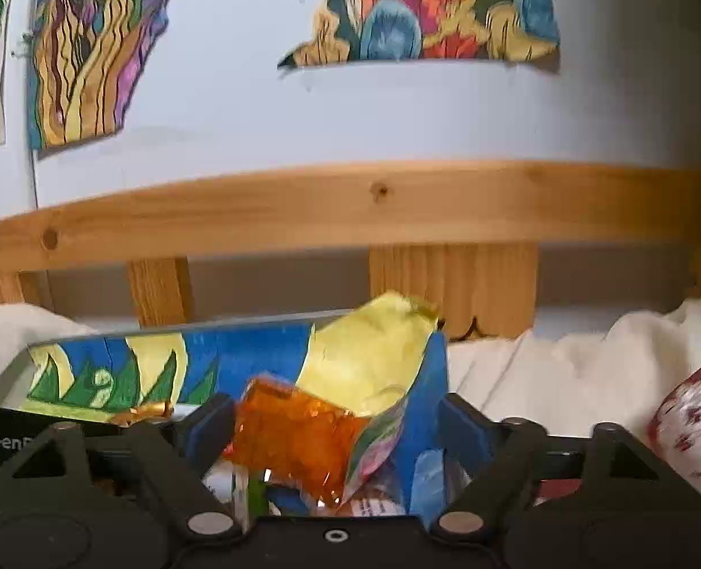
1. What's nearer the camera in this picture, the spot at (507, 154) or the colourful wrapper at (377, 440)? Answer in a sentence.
That would be the colourful wrapper at (377, 440).
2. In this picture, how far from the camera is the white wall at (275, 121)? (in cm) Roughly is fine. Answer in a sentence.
The depth is 34 cm.
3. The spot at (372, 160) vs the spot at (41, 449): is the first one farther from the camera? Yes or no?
Yes
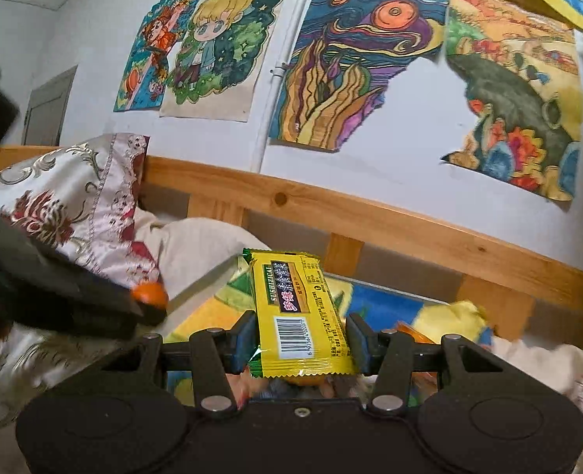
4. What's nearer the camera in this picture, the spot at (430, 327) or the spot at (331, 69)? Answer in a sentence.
That would be the spot at (430, 327).
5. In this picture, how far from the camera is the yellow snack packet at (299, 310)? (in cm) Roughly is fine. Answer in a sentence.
The depth is 15 cm.
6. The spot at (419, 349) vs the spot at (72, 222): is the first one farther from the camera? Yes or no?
No
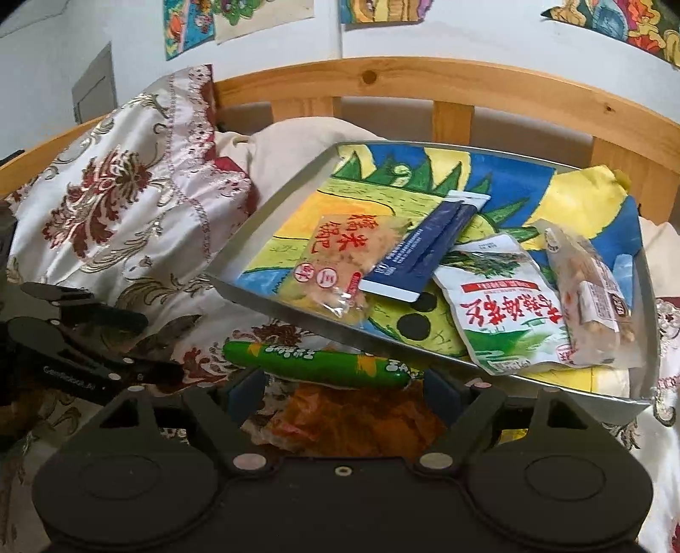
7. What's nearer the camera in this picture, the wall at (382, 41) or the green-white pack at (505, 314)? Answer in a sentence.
That would be the green-white pack.
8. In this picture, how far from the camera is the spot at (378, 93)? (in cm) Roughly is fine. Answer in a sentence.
The depth is 34 cm.
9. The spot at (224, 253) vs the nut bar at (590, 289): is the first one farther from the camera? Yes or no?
Yes
